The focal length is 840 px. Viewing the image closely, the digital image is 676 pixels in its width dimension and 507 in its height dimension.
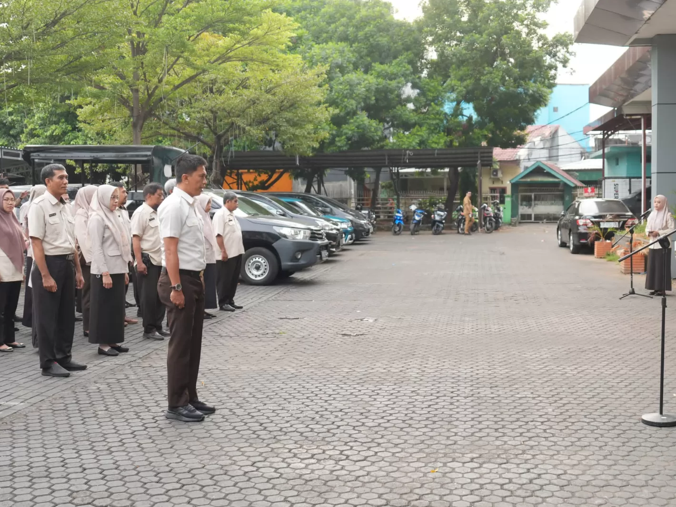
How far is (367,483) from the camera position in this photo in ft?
15.2

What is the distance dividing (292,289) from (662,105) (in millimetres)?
7142

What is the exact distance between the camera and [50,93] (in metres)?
19.8

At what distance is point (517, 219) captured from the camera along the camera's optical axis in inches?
1919

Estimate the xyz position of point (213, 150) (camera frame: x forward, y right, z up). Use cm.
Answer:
(3075, -440, 368)

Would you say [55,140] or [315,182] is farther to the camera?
[315,182]

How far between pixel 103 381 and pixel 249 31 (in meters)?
19.7

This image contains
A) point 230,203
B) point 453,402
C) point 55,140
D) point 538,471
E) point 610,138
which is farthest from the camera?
point 610,138

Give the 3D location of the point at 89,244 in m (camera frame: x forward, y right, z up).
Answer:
(9.19, -2.59, 0.09)

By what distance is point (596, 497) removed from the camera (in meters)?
4.26

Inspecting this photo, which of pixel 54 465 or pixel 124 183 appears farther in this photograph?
pixel 124 183

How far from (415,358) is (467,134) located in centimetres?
3380

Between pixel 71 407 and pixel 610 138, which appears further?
pixel 610 138

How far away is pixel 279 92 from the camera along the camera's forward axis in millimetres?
28955

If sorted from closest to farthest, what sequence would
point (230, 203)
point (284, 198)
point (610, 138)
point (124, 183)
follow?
point (230, 203), point (124, 183), point (284, 198), point (610, 138)

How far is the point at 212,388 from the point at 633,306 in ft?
22.1

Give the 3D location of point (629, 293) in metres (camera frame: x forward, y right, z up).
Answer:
(12.43, 4.43, -0.61)

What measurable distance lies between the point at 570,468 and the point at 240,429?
7.50ft

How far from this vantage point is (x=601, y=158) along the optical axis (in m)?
46.9

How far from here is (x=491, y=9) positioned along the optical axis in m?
38.8

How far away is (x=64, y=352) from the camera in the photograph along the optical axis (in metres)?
8.10

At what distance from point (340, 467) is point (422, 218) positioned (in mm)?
33766

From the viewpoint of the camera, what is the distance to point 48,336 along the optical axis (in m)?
7.91
